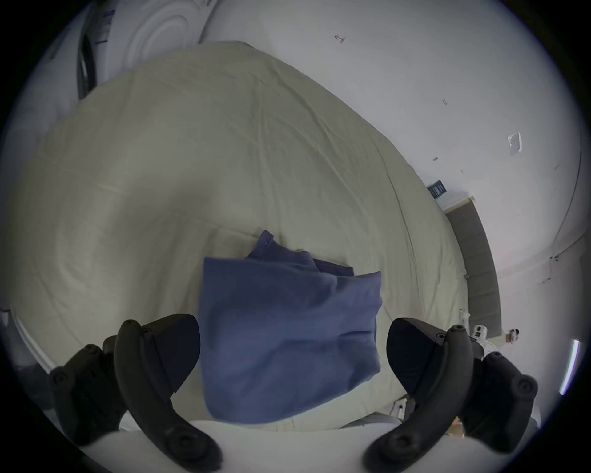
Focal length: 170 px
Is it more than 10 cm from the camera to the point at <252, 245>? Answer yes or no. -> Yes.
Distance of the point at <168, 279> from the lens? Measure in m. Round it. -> 0.13 m.
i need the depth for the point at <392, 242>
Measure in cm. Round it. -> 36 cm.
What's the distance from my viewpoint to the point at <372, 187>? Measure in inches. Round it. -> 16 in.
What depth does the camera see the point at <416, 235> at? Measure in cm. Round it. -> 48 cm.
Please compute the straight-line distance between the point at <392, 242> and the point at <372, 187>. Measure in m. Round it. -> 0.15 m.
